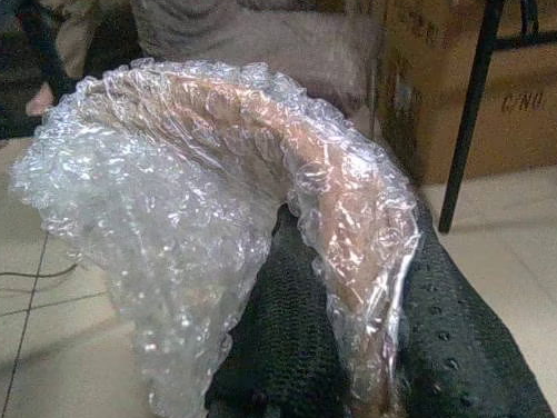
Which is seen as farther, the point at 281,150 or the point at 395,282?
the point at 281,150

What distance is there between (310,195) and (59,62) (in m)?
0.74

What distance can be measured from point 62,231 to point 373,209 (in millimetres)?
90

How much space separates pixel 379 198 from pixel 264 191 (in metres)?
0.04

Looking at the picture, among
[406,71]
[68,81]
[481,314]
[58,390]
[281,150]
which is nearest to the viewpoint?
[481,314]

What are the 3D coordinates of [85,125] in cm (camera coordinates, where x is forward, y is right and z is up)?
(12.4, -5.2, 2.3)

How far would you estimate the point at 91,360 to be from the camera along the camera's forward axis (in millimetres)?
957

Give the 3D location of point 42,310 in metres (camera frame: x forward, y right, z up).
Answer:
(1.050, -0.519, -0.224)

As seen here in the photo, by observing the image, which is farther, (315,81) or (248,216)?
(315,81)

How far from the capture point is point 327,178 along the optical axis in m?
0.07

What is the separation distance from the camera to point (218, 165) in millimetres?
112

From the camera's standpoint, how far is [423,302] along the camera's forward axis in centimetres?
5.9

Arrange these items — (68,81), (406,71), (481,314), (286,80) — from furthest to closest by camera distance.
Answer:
(406,71), (68,81), (286,80), (481,314)

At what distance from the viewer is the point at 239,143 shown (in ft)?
0.34

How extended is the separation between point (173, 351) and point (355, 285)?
0.08 metres

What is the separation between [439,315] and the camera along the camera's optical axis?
0.06 m

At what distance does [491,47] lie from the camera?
0.83 m

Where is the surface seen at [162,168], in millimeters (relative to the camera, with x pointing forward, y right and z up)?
(116, -29, 10)

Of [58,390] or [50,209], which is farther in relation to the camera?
[58,390]

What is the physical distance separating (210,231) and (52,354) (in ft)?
3.31

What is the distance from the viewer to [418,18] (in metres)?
1.11

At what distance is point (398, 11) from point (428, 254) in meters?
1.32

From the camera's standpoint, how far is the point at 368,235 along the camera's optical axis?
6.7cm
